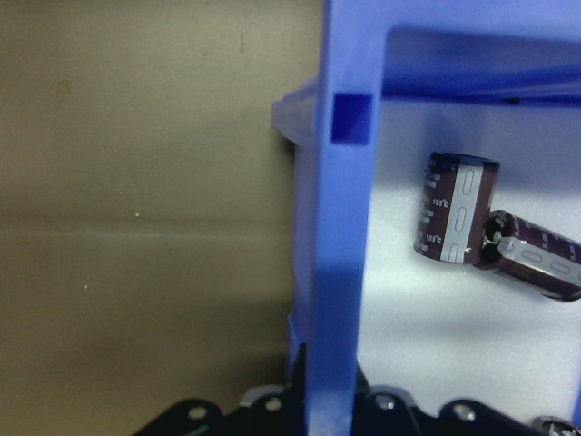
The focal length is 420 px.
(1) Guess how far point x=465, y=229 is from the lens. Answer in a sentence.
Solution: Seen from the camera, point x=465, y=229 lies at a depth of 185 mm.
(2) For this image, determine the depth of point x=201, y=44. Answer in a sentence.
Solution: Point x=201, y=44 is at a depth of 230 mm.
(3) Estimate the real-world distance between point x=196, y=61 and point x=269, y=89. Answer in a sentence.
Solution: The estimated distance from point x=269, y=89 to point x=196, y=61 is 42 mm.
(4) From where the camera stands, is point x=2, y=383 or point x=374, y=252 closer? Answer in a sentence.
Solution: For point x=2, y=383 versus point x=374, y=252, closer to the camera is point x=374, y=252.
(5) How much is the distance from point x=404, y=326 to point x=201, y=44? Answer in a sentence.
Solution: distance from point x=404, y=326 to point x=201, y=44 is roughly 186 mm
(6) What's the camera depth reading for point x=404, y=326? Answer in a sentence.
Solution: The distance between the lens and point x=404, y=326 is 216 mm.
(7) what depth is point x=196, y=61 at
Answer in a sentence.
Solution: Along the camera's viewing axis, point x=196, y=61 is 231 mm out.
